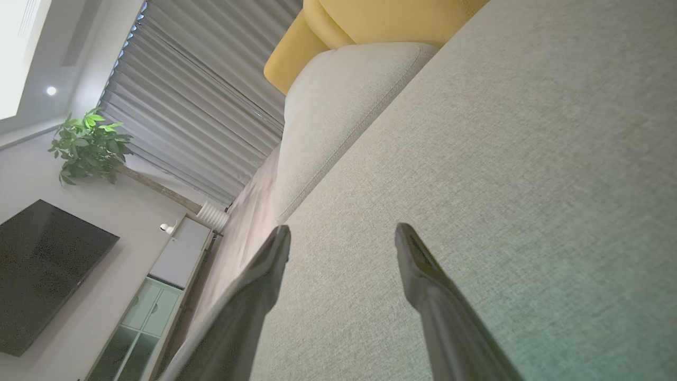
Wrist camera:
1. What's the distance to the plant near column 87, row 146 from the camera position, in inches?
102.9 inches
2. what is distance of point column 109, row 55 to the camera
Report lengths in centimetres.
290.1 centimetres
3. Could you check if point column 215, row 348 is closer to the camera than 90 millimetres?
yes
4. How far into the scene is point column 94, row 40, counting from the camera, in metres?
2.790 metres
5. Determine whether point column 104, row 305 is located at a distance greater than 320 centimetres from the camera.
no
